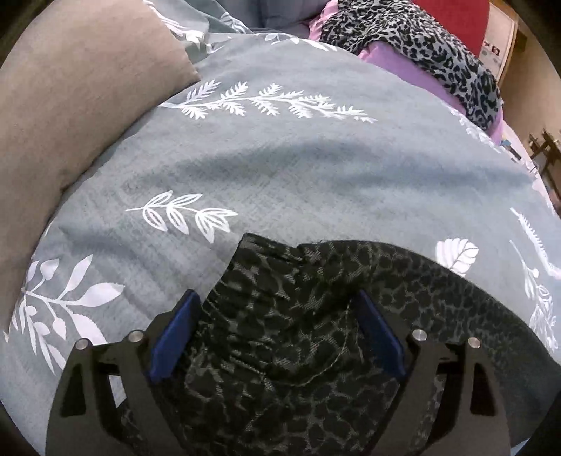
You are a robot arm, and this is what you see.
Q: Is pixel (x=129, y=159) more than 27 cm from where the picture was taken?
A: nope
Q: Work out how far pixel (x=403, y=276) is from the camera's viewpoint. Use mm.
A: 115 mm
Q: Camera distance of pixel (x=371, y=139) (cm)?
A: 17.1 cm
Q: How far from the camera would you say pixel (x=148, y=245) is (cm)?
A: 12.2 cm
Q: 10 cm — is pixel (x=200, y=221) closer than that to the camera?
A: nope
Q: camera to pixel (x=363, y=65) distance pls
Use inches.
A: 10.1 in
